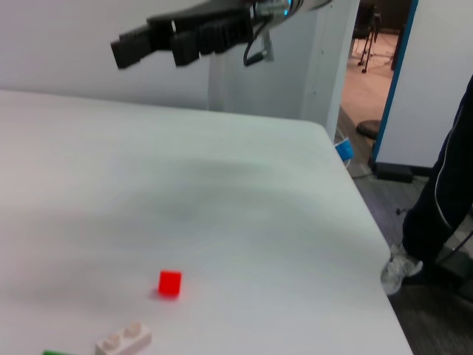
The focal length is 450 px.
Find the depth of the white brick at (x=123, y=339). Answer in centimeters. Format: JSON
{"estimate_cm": 28.1}

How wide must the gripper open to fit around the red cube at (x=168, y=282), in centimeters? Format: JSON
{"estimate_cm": 1.7}

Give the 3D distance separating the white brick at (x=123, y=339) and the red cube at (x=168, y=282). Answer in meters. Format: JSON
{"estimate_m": 0.061}

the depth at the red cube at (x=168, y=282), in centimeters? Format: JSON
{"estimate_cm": 33.4}

